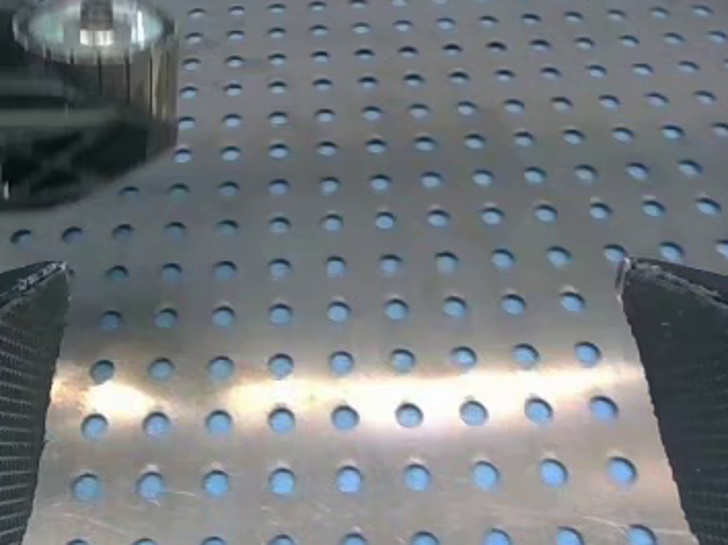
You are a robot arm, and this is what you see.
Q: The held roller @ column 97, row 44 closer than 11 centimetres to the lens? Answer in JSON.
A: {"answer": false}
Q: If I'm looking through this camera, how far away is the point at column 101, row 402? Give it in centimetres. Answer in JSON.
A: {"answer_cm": 20.6}
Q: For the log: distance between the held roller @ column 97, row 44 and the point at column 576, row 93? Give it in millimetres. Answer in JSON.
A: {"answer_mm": 181}
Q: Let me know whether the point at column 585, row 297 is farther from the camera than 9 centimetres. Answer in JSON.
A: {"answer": true}
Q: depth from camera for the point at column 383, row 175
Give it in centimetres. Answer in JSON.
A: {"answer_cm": 25.9}
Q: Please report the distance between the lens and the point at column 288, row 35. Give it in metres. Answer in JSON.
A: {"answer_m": 0.301}
